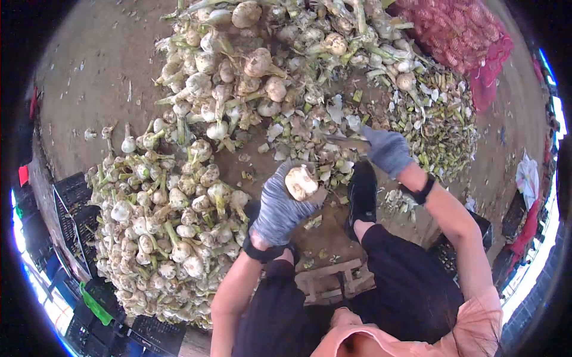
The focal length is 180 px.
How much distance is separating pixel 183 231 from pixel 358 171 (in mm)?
501

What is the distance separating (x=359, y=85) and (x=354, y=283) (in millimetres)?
676

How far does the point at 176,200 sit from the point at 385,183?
61.7cm

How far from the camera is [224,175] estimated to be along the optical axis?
19.43 inches

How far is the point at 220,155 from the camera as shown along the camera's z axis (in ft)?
1.573

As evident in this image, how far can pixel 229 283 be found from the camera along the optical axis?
0.275 m

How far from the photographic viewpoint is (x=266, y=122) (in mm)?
451

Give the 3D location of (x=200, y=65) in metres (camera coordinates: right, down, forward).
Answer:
(-0.202, -0.258, 0.307)

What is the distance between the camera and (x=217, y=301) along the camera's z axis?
267mm

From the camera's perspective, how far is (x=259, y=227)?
0.280 meters

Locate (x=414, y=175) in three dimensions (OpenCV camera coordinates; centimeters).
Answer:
(24.3, -1.2, 30.8)

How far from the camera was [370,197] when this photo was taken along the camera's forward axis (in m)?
0.484

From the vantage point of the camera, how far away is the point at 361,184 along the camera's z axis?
1.603 feet

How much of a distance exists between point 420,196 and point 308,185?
0.242m

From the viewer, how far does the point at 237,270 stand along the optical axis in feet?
0.924

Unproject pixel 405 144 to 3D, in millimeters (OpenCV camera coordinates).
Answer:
(237, -78, 326)
